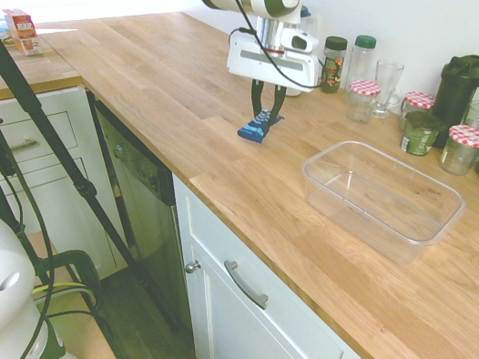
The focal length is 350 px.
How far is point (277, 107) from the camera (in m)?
0.776
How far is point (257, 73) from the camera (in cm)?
75.3
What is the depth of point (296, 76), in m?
0.730
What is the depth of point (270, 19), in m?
0.676
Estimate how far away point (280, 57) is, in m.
0.728
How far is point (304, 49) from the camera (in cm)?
69.0
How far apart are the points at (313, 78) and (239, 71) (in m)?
0.165
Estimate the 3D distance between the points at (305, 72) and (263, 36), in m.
0.107
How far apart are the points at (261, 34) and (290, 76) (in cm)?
10.0
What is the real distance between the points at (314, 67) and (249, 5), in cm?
17.3
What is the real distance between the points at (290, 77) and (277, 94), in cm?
5.0
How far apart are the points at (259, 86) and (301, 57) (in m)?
0.118
